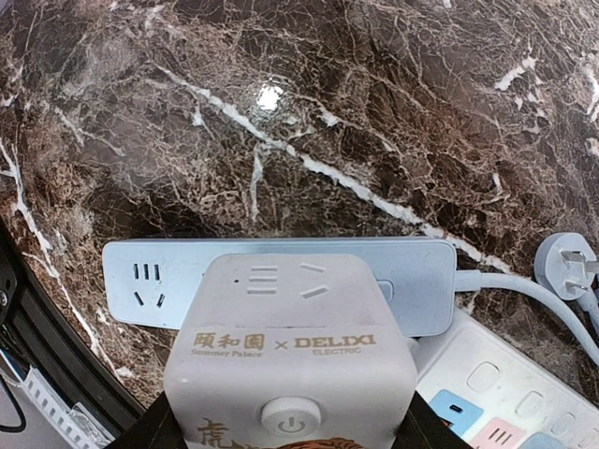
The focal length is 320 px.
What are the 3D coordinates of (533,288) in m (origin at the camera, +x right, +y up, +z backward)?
(0.129, -0.034, -0.135)

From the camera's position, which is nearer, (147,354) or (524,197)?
(524,197)

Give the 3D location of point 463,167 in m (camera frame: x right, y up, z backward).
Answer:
(0.088, 0.029, -0.146)

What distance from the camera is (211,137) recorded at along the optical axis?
0.163 meters

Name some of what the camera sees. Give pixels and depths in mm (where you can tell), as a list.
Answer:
- grey-blue power strip [281,246]
- white cube plug [291,327]: 72 mm

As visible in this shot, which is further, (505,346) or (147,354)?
(147,354)

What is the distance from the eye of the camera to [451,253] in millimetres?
124

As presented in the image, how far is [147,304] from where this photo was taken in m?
0.142

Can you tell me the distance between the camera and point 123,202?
0.570 feet

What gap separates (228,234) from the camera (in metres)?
0.166

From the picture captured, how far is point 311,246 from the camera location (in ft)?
0.448

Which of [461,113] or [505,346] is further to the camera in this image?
[461,113]

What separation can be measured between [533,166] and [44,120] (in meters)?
0.323

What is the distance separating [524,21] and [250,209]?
0.203m

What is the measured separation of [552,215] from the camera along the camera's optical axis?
0.140m

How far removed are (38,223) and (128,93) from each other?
119 millimetres

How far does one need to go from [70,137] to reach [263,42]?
14.2 cm

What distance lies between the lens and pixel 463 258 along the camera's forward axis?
0.150 meters
